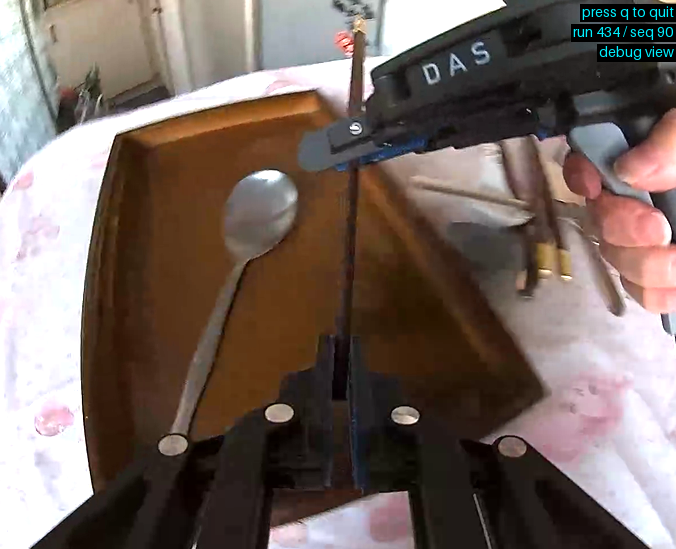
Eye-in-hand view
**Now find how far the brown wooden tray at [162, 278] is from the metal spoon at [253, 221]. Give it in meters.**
0.057 metres

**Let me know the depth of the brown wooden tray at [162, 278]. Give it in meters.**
0.167 metres

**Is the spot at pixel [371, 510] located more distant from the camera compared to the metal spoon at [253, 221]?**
nope

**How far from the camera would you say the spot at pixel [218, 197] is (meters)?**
0.205 metres

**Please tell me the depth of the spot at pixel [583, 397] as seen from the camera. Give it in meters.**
0.140 metres

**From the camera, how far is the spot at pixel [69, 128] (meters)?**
1.115 metres

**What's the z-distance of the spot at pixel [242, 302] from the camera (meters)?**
0.161 metres

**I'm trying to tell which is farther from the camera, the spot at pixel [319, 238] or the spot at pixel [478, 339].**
the spot at pixel [319, 238]

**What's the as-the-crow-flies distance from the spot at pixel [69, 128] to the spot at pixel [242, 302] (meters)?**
1.631 metres

